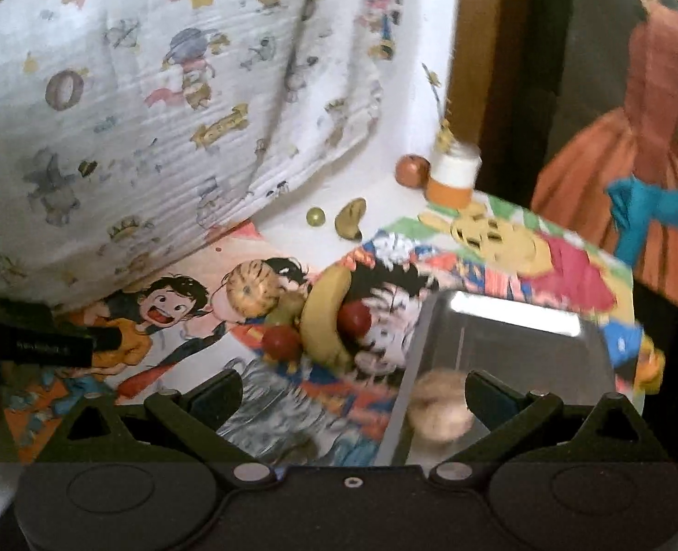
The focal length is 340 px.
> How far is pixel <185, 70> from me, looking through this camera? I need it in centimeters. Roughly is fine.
Roughly 26cm.
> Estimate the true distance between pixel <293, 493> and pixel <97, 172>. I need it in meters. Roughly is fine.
Looks like 0.31m.
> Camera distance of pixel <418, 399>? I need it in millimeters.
Looks like 220mm.
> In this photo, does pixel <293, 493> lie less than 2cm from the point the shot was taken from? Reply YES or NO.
NO
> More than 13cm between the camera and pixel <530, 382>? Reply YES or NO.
YES
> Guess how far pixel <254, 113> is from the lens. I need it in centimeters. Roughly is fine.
Maybe 34cm.
